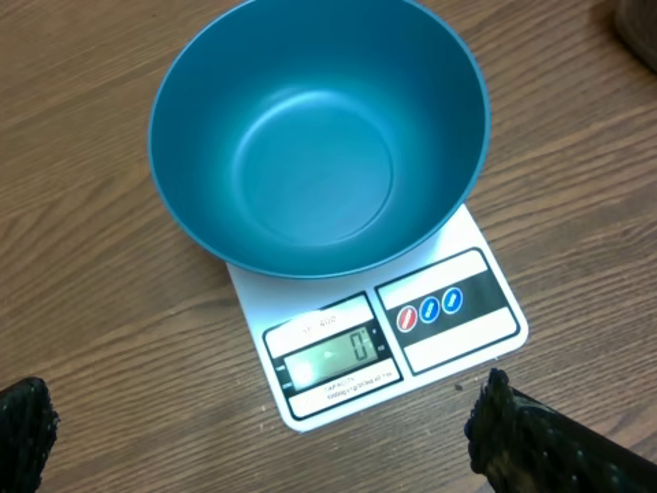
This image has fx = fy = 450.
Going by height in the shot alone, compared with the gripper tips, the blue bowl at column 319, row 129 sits higher.
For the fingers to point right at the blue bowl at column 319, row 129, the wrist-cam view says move up.
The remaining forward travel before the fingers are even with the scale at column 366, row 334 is 0.144 m.
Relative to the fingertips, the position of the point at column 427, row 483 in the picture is lower.
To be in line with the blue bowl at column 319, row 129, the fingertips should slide 0.032 m to the right.
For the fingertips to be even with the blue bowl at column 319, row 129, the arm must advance 0.223 m.
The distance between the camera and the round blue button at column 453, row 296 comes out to 0.263 m.
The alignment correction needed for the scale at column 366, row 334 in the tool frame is 0.057 m to the right and 0.091 m down.
